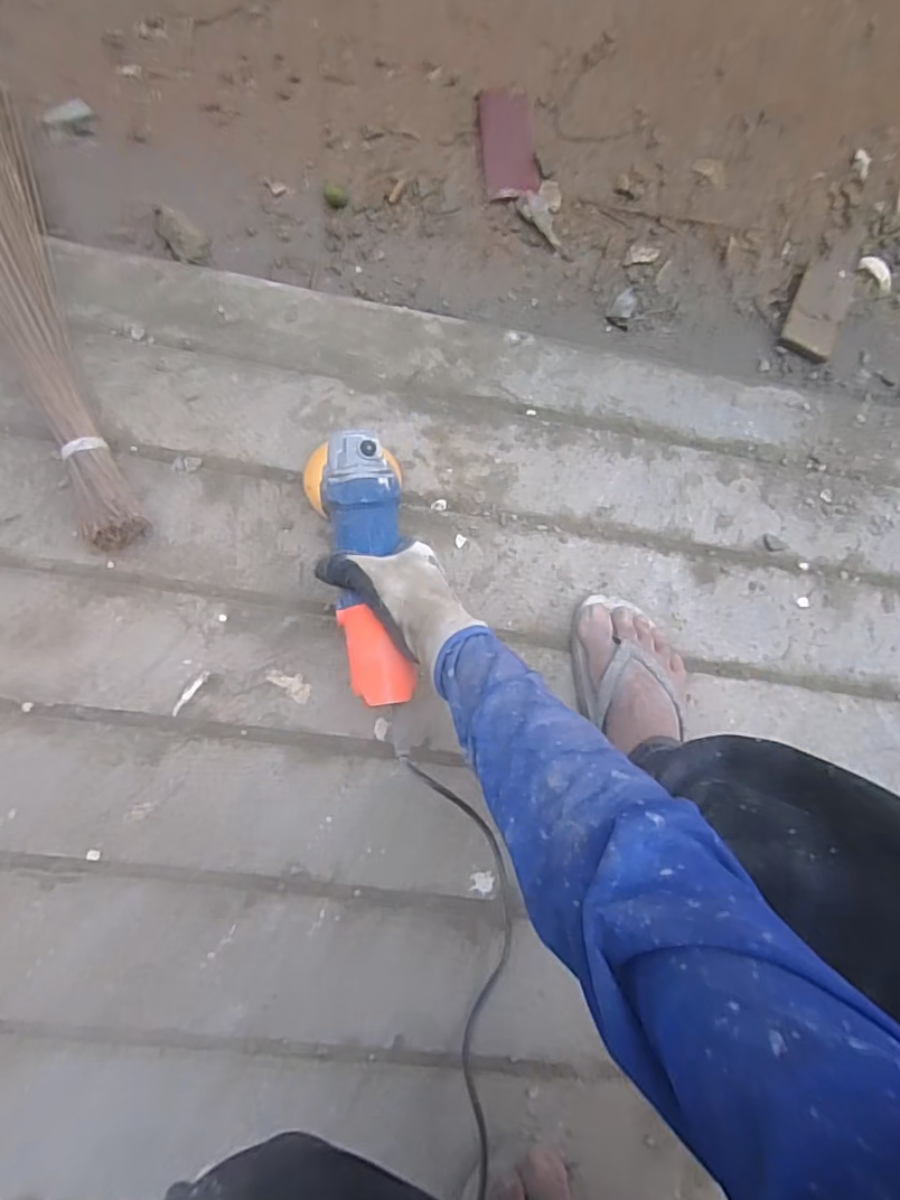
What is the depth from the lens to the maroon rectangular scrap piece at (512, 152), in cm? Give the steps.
Edges: (497, 89), (514, 199)
True size across the view ~ 12.9 cm
Size in pixels = sqrt((514 - 497)**2 + (199 - 89)**2) = 111 px
Focal length ~ 640 px
Distance from the camera = focal length * true size / size in pixels = 640 * 12.9 / 111 = 74.4 cm
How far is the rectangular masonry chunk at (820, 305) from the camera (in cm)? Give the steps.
Edges: (837, 263), (800, 355)
True size across the view ~ 12.0 cm
Size in pixels = sqrt((837 - 800)**2 + (355 - 263)**2) = 99 px
Distance from the camera = focal length * true size / size in pixels = 640 * 12.0 / 99 = 77.6 cm
